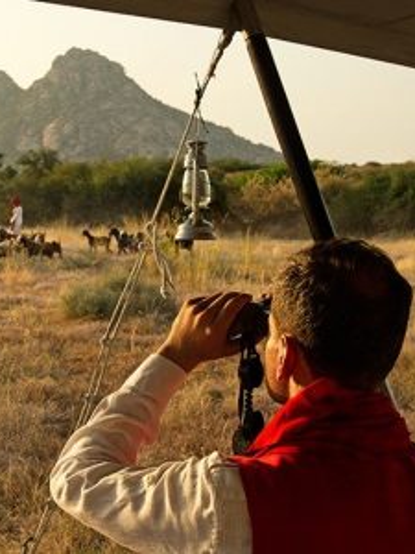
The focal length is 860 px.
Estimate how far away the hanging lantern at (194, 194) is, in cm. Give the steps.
Opposite edges: (187, 141), (194, 242)
Physical size ≈ 35.1 cm
Apparent size = √((194 - 187)² + (242 - 141)²) = 101 px
Depth = focal length · physical size / apparent size = 860 · 35.1 / 101 = 298.9 cm
